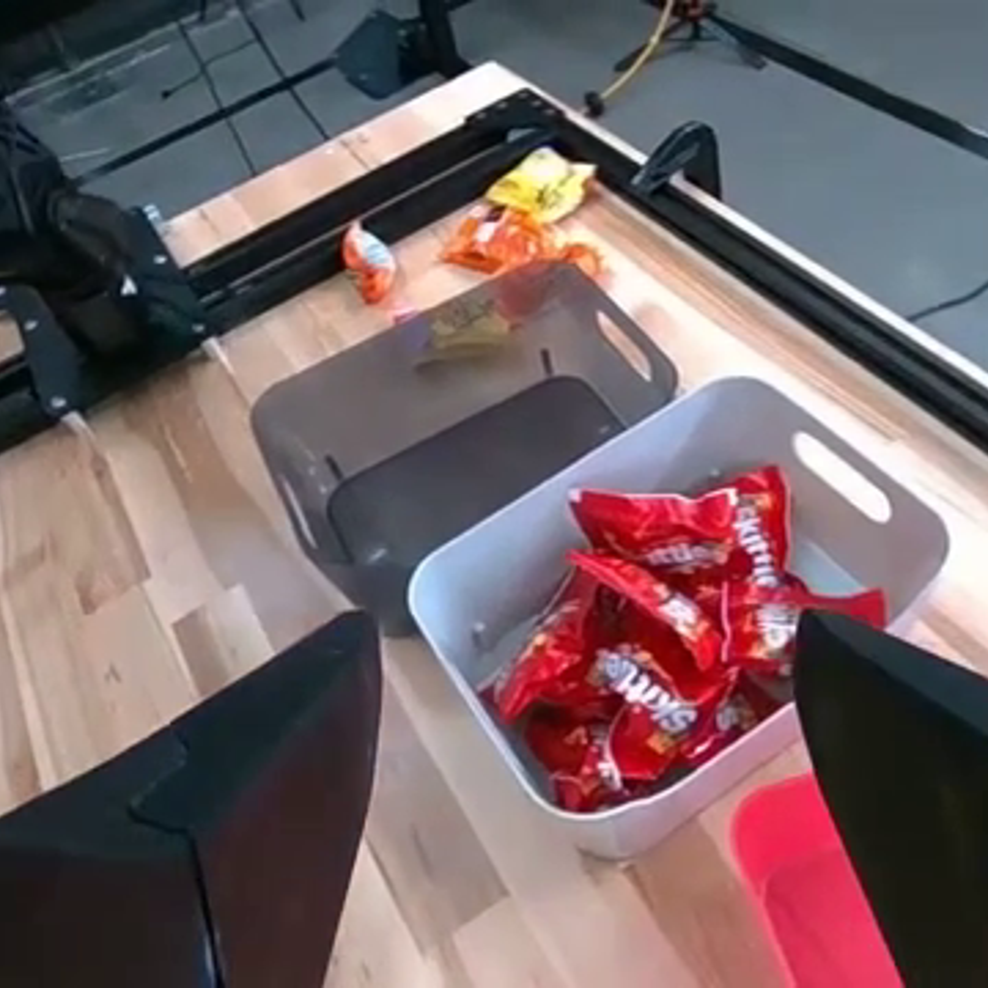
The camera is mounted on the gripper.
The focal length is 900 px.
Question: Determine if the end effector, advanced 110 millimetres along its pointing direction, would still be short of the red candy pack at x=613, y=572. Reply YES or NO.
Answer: YES

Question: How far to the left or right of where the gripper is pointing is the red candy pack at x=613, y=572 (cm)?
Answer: Right by 2.9 centimetres

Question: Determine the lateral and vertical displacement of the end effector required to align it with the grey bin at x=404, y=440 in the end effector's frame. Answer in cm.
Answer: Left by 8.0 centimetres, then down by 10.5 centimetres

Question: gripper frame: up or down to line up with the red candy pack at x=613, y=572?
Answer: Down

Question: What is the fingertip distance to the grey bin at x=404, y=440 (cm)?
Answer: About 44.7 centimetres

